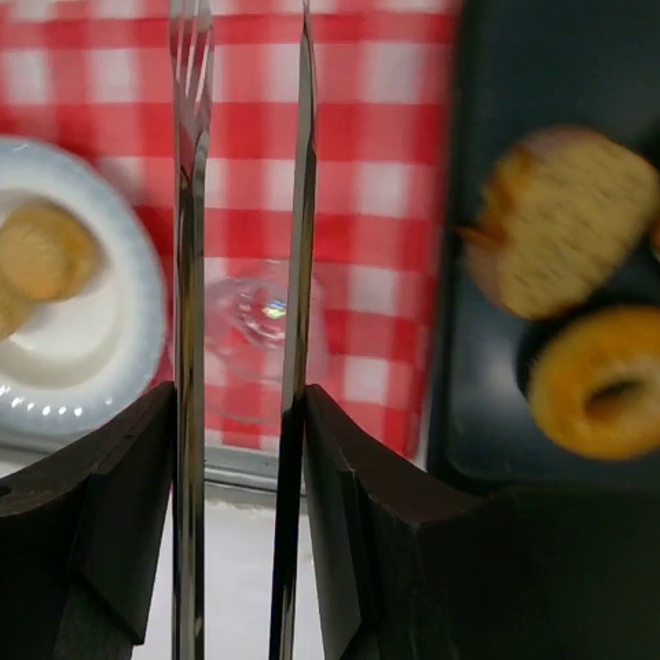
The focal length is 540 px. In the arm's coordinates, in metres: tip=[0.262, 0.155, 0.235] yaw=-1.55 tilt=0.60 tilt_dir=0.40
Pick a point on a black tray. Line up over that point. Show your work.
Black tray: at (600, 65)
Where the gripper would land: (334, 253)
Error right in the picture ≈ 0.135 m
Error up in the picture ≈ 0.108 m
Picture right, in the arm's axes = (cos(yaw), sin(yaw)) = (cos(-1.55), sin(-1.55)) = (0.021, -1.000)
Picture up, in the arm's axes = (-sin(yaw), cos(yaw)) = (1.000, 0.021)
Move = error right × picture right + error up × picture up = 0.135 × (0.021, -1.000) + 0.108 × (1.000, 0.021) = (0.111, -0.133) m
New position = tip + move = (0.262, 0.155) + (0.111, -0.133) = (0.373, 0.022) m
Length of the move = √(0.111² + (-0.133)²) = 0.173 m
Lined up before moving (within 0.02 m)? 0.173 ≥ 0.02, so no
